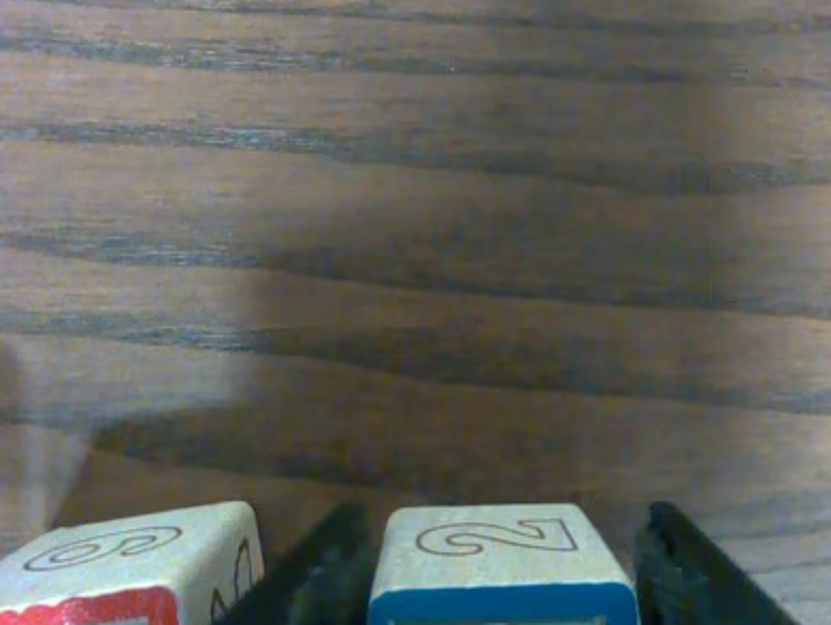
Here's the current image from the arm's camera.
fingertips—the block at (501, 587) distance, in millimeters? 22mm.
